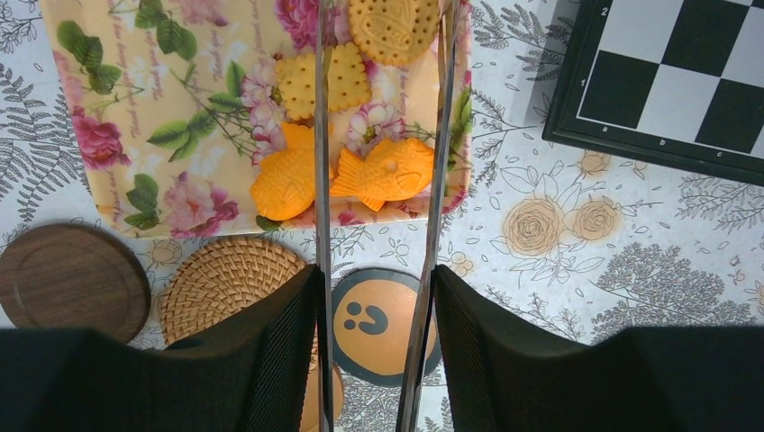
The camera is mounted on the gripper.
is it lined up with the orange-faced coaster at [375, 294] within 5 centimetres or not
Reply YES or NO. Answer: NO
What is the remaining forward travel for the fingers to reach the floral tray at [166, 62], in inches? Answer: approx. 4.7 inches
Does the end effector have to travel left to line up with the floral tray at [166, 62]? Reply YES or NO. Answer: YES
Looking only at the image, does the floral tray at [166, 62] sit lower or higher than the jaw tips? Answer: higher
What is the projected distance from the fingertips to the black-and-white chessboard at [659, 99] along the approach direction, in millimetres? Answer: approx. 104 millimetres
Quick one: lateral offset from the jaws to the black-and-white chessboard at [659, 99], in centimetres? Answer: 15.3 centimetres to the right
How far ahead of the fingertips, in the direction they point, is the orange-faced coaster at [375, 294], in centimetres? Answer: approx. 4.4 centimetres
